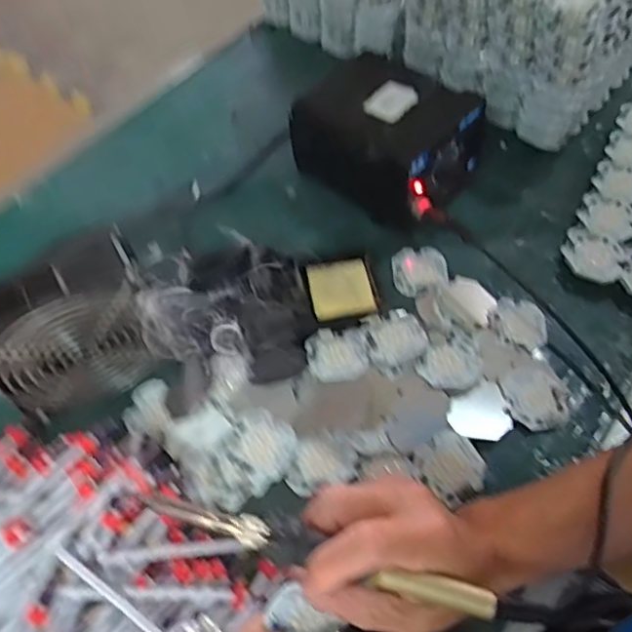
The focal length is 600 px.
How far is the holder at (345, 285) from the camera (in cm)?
50.8
